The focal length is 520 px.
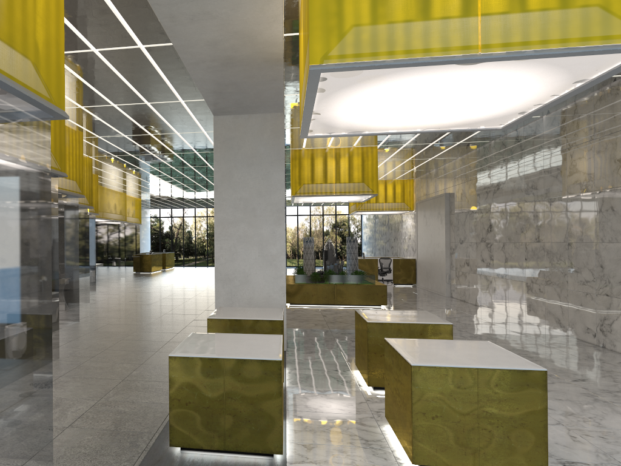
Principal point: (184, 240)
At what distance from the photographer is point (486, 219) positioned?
18609 mm

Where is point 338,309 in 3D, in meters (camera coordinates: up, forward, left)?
(-2.48, 18.79, -5.56)

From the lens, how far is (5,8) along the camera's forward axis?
4639mm

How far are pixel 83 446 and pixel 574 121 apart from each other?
13.9 meters

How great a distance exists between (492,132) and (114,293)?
16656mm

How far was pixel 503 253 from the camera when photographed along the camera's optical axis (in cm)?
1713

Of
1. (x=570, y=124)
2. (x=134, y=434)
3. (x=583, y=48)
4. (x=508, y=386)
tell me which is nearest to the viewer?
(x=583, y=48)

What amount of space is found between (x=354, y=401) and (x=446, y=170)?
18573 millimetres

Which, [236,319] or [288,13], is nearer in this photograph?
[288,13]

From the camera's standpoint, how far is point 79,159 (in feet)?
52.0

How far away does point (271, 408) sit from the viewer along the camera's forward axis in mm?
5725

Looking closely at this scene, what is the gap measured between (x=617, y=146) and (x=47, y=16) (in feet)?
40.2

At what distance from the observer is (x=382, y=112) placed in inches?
269

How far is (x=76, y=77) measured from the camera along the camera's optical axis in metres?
10.8

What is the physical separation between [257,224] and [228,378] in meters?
6.36

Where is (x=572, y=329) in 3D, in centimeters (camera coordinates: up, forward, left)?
(-222, 1304, -976)

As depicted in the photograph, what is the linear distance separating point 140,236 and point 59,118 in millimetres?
43452

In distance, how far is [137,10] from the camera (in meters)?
7.71

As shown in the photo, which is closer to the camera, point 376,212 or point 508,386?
point 508,386

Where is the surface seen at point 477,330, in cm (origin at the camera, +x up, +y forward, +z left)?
(-245, 1407, -795)

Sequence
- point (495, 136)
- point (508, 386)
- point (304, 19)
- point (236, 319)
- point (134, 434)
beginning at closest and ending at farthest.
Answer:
point (508, 386) < point (304, 19) < point (134, 434) < point (236, 319) < point (495, 136)

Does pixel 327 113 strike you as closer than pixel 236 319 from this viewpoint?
Yes

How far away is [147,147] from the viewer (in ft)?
61.8
